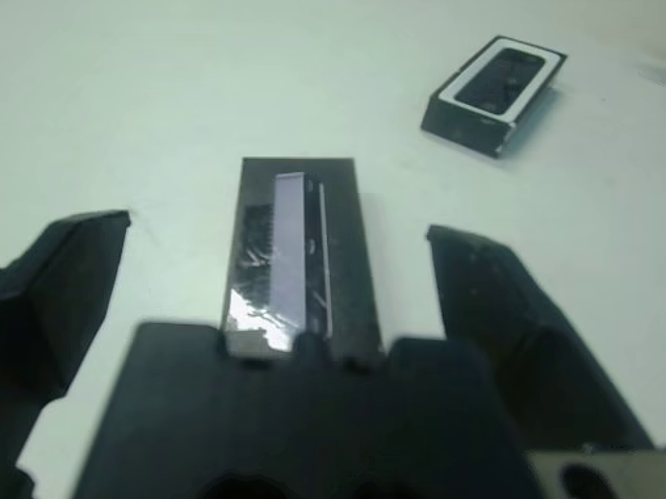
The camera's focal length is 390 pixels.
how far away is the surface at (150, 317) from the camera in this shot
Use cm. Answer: 15.2 cm
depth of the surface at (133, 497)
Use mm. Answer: 36 mm
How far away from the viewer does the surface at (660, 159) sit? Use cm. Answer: 24.8 cm
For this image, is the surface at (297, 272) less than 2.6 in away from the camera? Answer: nope
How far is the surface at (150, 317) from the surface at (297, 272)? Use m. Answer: 0.067 m
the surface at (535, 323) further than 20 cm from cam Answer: nope
